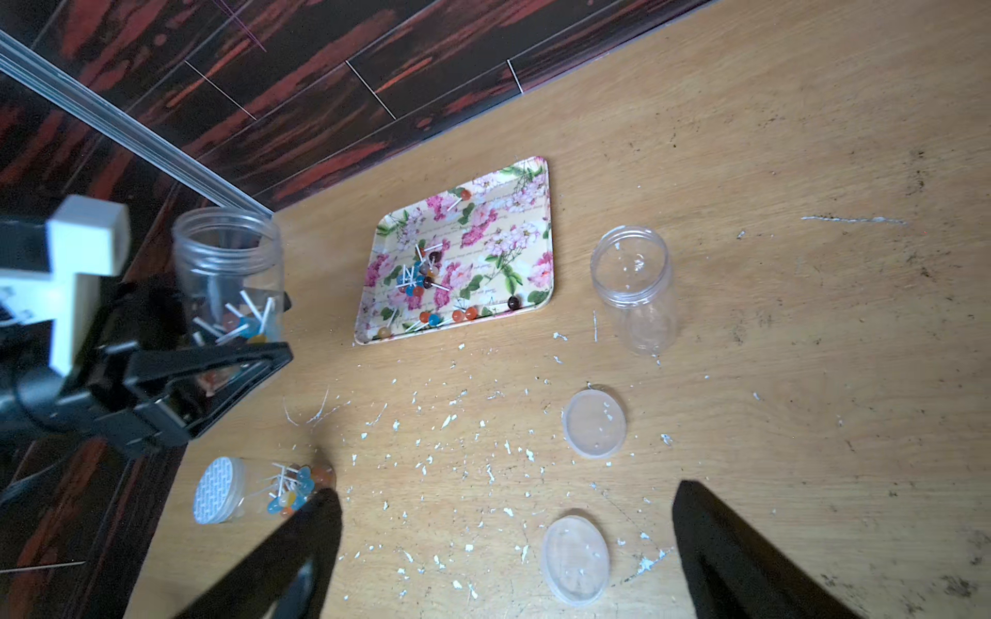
**Scanning this photo from top to bottom, which do you reach first, the lid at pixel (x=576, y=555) or the jar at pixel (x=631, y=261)? Format: JSON**
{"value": "the jar"}

**Ranking the objects by how close they appear to the image's bottom edge, closest first, does the lid rank above the jar? Format: JSON**
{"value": "yes"}

**Shifting the gripper to the camera's right: is that moving closer to the lid? Format: JSON**
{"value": "yes"}

**On which side of the jar, right or left as the camera sees it, should a brace go so it doesn't tip when the gripper pushes it sideways? Format: JSON**
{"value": "right"}

